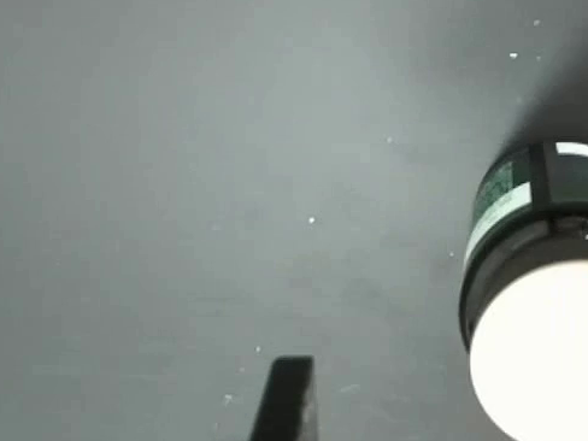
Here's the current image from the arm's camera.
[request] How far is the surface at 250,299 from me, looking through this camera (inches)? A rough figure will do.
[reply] 14 inches
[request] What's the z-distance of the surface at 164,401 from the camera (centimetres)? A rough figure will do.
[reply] 38 centimetres
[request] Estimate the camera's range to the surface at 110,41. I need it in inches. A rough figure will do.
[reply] 13 inches
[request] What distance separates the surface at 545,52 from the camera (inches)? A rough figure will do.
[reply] 12 inches
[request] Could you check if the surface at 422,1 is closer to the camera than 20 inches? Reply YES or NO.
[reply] YES
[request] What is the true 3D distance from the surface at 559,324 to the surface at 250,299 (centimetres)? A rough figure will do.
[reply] 17 centimetres
